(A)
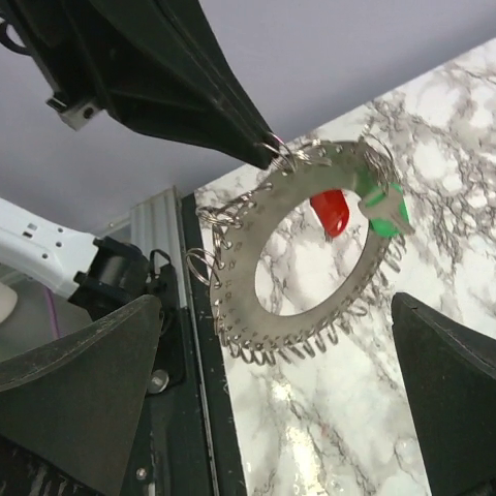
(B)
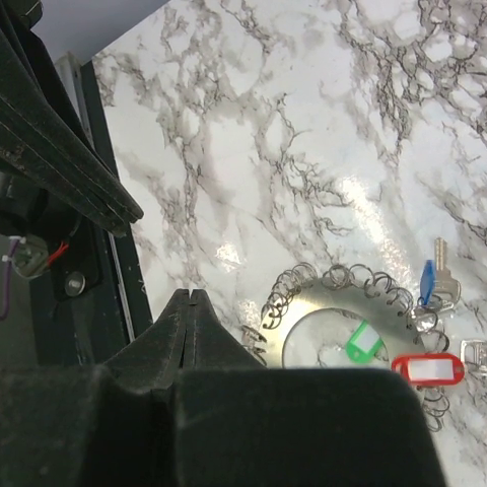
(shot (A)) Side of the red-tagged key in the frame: right.
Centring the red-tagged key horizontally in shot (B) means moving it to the left.
